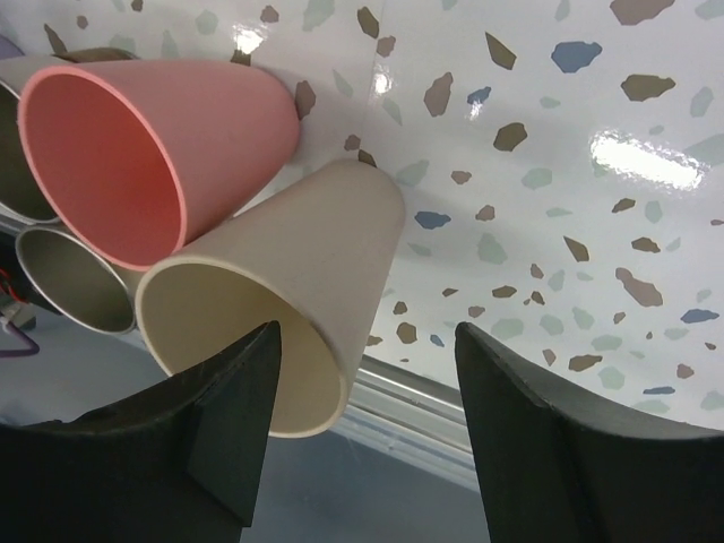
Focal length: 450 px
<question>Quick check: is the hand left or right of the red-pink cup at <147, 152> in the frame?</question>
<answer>right</answer>
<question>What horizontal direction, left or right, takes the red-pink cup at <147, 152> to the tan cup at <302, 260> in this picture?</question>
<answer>right</answer>
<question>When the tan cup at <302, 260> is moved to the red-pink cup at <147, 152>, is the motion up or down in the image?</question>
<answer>up</answer>
